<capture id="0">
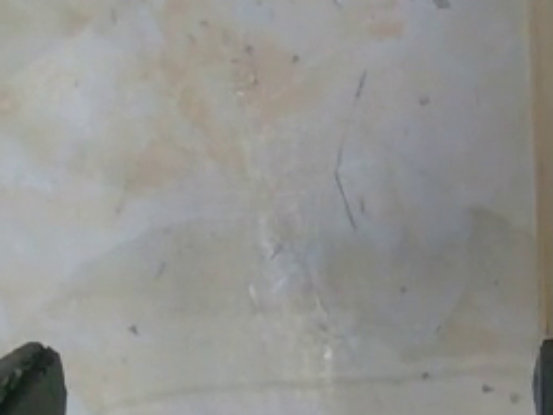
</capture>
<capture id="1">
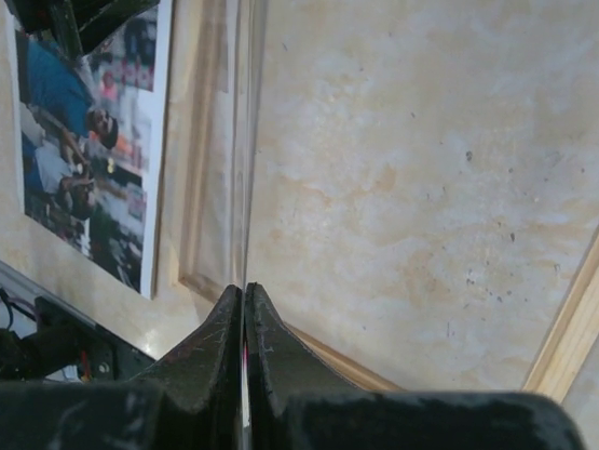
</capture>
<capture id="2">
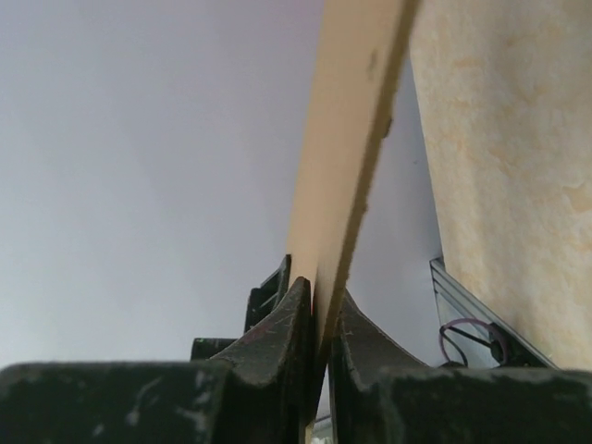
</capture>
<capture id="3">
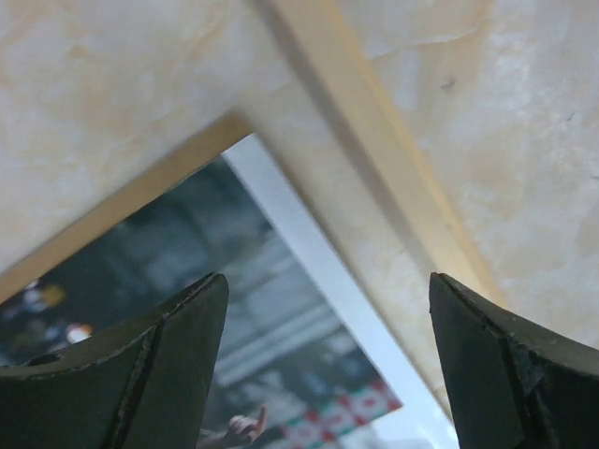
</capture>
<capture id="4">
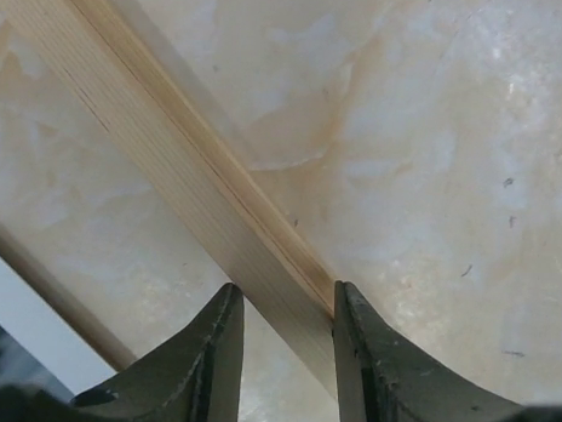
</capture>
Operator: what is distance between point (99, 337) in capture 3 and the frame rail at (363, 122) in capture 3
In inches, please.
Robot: 5.2
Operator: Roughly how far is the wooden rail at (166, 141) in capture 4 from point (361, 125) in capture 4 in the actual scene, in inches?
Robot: 2.2
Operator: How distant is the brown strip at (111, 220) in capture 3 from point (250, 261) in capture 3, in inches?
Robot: 2.8
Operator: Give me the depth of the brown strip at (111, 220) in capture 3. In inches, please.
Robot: 7.9
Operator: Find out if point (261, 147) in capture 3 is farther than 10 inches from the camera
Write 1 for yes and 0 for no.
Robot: 0
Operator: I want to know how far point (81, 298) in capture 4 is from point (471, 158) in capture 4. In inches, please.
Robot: 5.1
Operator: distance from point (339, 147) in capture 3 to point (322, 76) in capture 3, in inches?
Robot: 1.2
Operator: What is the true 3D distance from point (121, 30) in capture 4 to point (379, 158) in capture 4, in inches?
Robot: 3.2
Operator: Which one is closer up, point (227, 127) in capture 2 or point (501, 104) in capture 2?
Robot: point (501, 104) in capture 2
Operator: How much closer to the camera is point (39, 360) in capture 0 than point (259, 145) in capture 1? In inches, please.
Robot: 10.0
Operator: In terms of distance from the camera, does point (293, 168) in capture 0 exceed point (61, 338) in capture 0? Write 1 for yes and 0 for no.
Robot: 0
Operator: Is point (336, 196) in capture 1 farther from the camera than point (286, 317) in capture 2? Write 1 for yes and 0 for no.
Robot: 1
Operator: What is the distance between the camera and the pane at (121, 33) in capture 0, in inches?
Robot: 8.2
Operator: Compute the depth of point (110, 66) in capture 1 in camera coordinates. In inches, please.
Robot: 18.4
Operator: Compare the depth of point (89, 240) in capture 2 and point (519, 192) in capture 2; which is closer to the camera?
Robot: point (519, 192) in capture 2
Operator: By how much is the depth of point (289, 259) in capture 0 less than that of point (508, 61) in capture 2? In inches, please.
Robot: 7.7
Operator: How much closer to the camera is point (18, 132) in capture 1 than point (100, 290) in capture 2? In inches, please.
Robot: 4.1
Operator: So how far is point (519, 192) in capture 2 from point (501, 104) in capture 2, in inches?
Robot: 4.1
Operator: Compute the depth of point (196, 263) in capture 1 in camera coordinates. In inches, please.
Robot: 18.4
